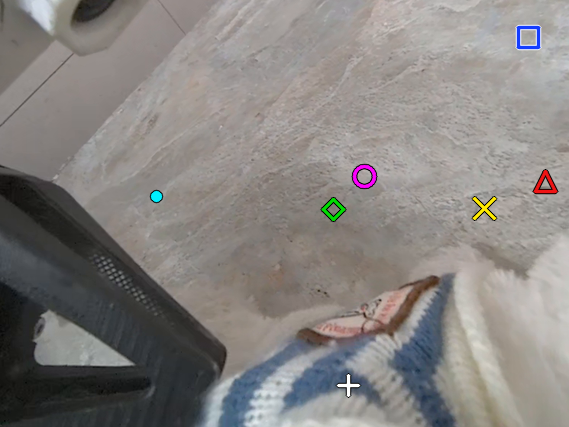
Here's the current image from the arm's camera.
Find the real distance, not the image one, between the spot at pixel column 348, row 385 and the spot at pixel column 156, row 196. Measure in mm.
348 mm.
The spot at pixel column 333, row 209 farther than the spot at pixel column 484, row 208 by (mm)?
56 mm.
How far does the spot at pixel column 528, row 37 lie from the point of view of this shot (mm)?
310 mm.
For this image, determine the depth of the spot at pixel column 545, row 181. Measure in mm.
252 mm.
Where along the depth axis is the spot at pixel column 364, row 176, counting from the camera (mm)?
320 mm.
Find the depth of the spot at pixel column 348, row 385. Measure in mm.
100 mm.
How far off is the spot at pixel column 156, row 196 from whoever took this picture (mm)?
426 mm.
